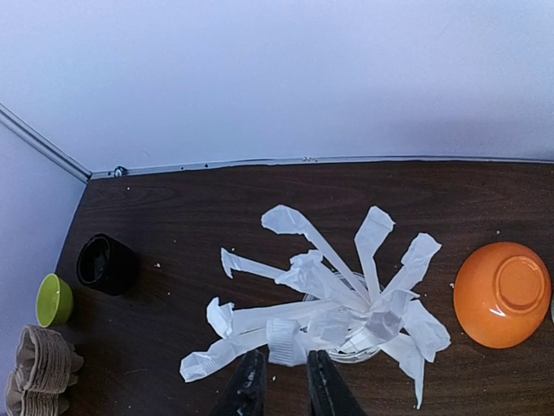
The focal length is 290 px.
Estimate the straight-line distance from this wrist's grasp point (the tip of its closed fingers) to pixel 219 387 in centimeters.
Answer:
29.0

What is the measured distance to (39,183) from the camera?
0.558 m

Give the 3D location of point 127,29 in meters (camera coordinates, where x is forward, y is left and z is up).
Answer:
(0.266, 0.178, 0.204)

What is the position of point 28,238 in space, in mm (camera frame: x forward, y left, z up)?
(529, 618, -81)

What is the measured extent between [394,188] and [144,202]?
1.408 feet

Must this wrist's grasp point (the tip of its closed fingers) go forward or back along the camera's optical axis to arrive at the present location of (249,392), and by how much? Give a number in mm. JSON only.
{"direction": "back", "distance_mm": 25}

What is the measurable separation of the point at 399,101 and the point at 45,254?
0.818 meters

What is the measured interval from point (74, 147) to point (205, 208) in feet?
1.360

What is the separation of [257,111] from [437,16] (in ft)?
0.802

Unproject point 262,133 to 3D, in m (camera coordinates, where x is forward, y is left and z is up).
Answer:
(0.405, 0.026, 0.101)

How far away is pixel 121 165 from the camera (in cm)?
59.4

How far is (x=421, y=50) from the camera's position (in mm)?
232

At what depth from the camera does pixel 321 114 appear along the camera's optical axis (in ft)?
1.139

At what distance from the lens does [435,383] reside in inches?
9.28

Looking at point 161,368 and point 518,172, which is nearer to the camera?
point 518,172

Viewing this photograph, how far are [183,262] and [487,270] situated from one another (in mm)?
393

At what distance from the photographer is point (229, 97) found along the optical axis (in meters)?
0.352

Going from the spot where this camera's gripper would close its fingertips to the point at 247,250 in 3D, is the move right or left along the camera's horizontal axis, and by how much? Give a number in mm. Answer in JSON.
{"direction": "left", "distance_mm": 47}

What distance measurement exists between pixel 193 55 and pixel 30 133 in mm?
543

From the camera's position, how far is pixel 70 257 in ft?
1.767

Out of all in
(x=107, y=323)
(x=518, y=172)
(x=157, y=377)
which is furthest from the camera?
(x=107, y=323)

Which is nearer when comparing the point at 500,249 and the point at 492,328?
the point at 492,328

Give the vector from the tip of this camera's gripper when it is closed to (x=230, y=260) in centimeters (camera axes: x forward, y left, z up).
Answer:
(4.7, 2.6, 2.8)

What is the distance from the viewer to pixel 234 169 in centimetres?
46.3

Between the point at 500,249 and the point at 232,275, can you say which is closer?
the point at 500,249

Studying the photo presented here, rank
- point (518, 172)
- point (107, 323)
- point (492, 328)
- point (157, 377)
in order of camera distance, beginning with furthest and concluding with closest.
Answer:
point (107, 323) > point (157, 377) > point (518, 172) > point (492, 328)

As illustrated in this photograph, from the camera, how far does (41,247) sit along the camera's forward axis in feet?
1.854
